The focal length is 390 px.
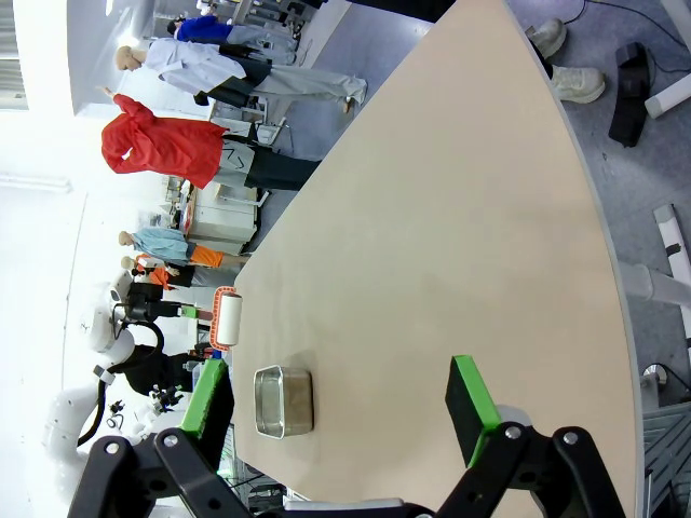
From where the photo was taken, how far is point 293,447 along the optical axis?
68.7cm

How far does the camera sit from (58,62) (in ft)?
9.474

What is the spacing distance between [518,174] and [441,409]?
0.754ft

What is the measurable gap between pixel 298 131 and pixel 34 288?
11.643 ft

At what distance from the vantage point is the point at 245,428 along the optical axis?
1.017 metres

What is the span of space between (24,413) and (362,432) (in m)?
4.699

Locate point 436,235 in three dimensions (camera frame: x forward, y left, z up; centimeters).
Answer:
(39.1, -9.2, 3.1)

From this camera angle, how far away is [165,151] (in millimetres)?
2018

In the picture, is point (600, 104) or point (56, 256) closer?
point (600, 104)

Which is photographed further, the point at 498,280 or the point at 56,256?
the point at 56,256

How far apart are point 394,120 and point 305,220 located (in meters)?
0.308

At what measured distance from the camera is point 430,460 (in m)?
0.356

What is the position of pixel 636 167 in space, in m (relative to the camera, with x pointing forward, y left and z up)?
(0.839, -0.797, 0.272)

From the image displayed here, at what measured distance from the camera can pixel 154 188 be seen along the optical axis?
463.3 cm

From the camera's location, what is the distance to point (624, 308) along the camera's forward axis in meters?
0.211

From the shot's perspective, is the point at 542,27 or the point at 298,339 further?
the point at 542,27

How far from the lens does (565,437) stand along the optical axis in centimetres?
8.8

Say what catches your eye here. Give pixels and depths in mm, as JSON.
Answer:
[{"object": "bare beige desk", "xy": [454, 216], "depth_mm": 371}]
